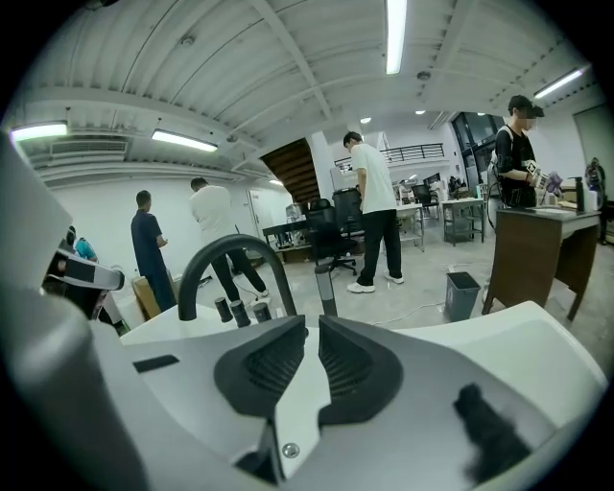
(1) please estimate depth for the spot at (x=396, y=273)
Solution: That's 1.48 m.
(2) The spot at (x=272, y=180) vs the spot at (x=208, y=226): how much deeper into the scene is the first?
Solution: Around 3.66 m deeper.
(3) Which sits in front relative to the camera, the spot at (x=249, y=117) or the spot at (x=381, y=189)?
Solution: That's the spot at (x=381, y=189).
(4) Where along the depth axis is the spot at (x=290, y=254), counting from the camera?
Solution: It's 3.32 m away.
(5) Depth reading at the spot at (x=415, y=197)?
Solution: It's 3.18 m away.
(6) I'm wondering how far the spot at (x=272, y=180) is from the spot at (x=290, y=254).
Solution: My estimate is 3.21 m.
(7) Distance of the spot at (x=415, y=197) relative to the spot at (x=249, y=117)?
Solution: 4.13 m
